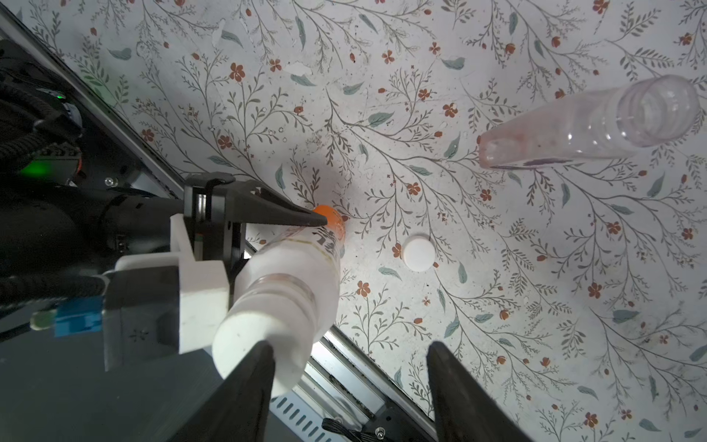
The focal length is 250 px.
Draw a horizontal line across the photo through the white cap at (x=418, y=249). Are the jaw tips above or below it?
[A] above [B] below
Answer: [B]
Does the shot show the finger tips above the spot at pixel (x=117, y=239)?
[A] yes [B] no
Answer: [B]
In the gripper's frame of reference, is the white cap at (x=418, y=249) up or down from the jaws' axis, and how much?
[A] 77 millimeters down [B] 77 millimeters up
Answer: [A]
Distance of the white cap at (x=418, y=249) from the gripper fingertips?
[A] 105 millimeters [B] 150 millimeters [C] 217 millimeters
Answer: [C]
